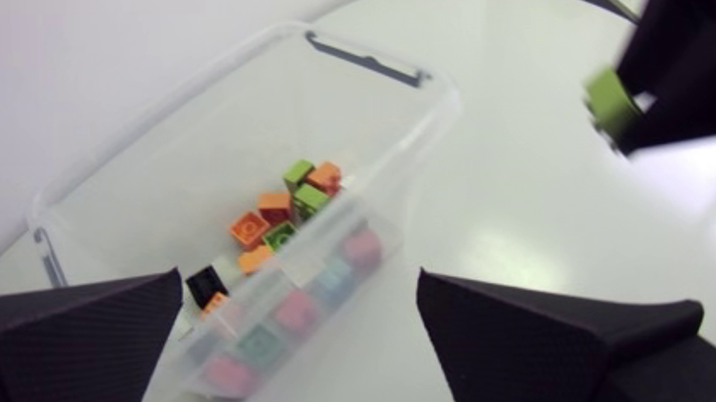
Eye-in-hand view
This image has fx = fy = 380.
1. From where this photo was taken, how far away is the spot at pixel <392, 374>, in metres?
0.301 metres
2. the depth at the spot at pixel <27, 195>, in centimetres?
39.8 centimetres
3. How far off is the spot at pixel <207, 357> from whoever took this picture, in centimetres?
15.5 centimetres
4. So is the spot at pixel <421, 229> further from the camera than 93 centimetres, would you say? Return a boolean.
false
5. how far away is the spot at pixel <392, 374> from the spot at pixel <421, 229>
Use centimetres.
14.7 centimetres
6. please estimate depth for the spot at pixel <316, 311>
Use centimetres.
28.9 centimetres
